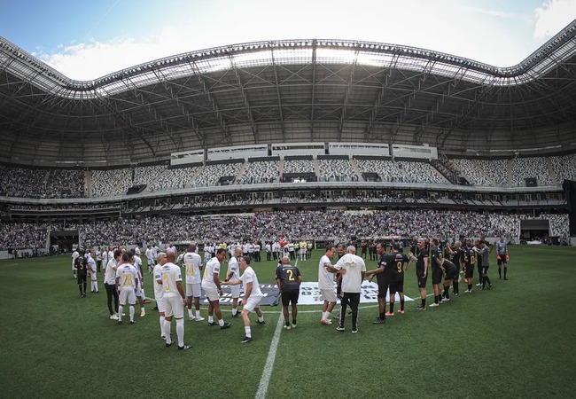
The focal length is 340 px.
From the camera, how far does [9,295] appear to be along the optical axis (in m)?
15.1

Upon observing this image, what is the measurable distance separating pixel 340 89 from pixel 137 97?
27.6 metres

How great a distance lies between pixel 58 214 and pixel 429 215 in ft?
196

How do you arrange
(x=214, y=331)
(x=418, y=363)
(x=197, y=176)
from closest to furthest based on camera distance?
(x=418, y=363), (x=214, y=331), (x=197, y=176)

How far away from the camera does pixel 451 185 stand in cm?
5331

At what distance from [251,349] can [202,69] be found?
40.1m

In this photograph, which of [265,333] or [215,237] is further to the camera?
[215,237]

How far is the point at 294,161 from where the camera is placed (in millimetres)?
56250

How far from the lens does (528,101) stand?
49250 millimetres

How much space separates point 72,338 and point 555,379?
1013 centimetres

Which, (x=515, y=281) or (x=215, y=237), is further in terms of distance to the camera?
(x=215, y=237)

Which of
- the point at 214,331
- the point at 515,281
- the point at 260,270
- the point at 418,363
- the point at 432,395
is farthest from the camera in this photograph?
the point at 260,270

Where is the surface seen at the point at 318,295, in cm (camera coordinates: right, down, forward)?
(114, 358, 1270)

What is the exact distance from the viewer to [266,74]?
4284 centimetres

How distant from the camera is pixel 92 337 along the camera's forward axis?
8.55 metres

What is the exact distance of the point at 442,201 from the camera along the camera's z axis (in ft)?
174

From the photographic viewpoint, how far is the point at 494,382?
5332 mm

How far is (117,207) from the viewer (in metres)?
58.4

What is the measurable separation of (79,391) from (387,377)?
5002 mm

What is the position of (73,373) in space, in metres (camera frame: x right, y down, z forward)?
(-3.92, 3.19, 6.24)

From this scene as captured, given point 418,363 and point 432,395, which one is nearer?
point 432,395

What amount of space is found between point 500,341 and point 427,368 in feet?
7.83

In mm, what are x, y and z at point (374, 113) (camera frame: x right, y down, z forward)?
(12895, -12895, 50875)
